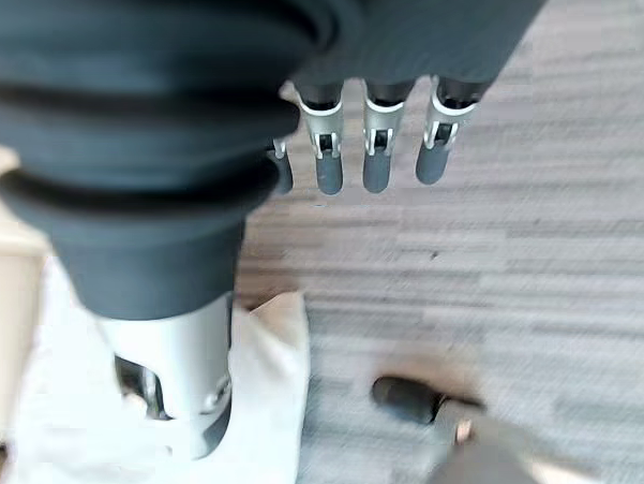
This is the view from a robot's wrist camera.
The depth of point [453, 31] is 71 mm.
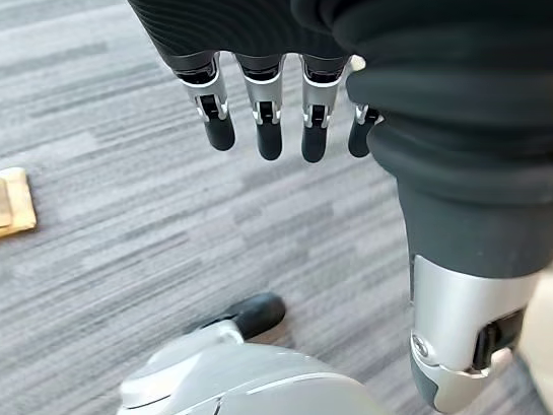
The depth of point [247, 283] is 598 mm.
